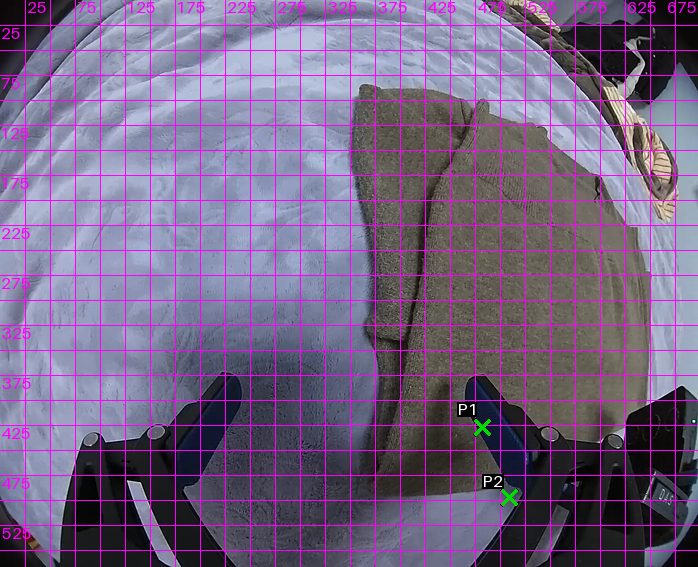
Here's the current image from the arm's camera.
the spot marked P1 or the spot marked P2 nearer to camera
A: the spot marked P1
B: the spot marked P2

A: the spot marked P1

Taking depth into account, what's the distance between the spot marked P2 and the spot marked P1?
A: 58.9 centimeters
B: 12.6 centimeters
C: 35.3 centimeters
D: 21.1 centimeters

B: 12.6 centimeters

